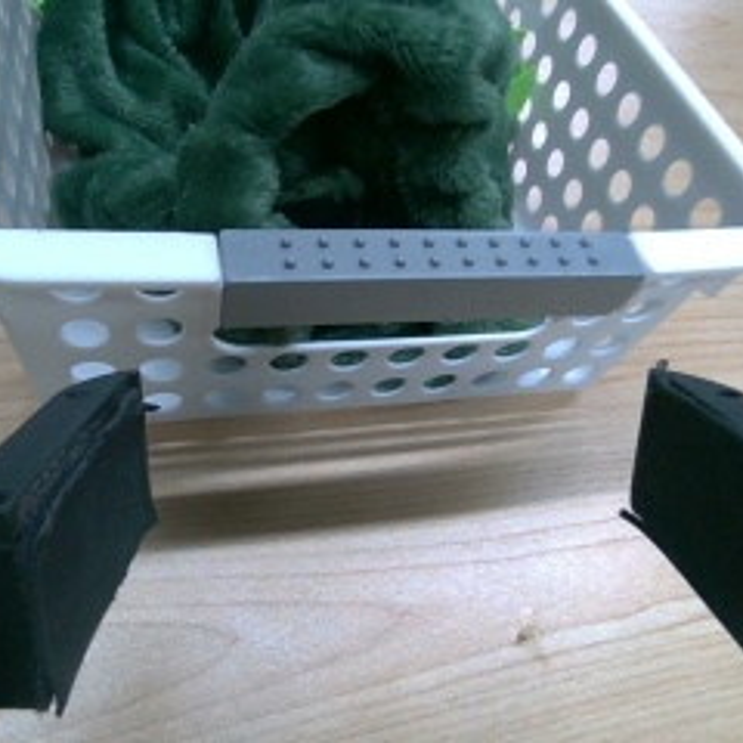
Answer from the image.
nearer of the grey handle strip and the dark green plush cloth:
the grey handle strip
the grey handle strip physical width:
1.6 cm
